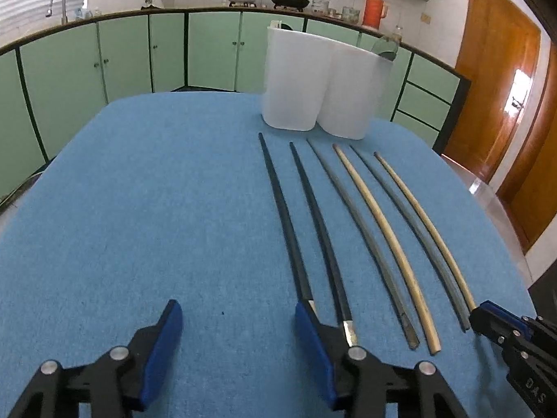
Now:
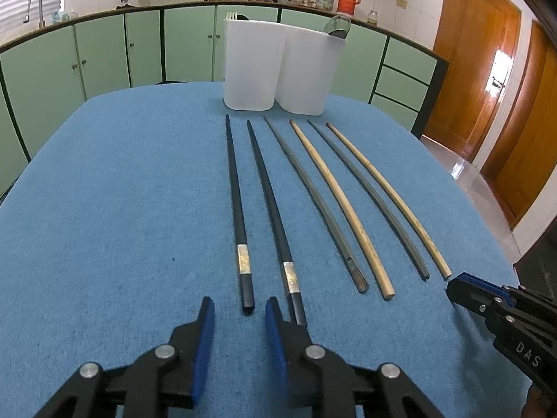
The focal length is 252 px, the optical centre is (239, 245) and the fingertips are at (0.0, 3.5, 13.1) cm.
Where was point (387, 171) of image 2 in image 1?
[430, 208]
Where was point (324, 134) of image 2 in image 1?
[368, 163]
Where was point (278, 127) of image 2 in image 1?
[323, 152]
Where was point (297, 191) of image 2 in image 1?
[350, 232]
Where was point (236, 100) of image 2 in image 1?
[276, 117]
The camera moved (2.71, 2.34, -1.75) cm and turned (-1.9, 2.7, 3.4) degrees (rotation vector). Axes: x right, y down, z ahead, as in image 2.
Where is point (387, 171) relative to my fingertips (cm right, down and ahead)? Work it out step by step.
Same point in image 1: (430, 208)
Lens distortion: too large to triangulate
Depth ≈ 23.5 cm
Right of the camera ≈ 16.4 cm
Down from the camera ≈ -8.2 cm
Offset = (right, down, depth) − fingertips = (16.4, -8.2, 23.5) − (0.0, 3.5, 13.1) = (16.4, -11.7, 10.4) cm
Between the fingers? no
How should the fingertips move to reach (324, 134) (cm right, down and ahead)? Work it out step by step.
Same point in image 1: (368, 163)
Lens distortion: too large to triangulate
Depth ≈ 26.7 cm
Right of the camera ≈ 10.0 cm
Down from the camera ≈ -13.2 cm
Offset = (right, down, depth) − fingertips = (10.0, -13.2, 26.7) − (0.0, 3.5, 13.1) = (10.0, -16.7, 13.6) cm
Between the fingers? no
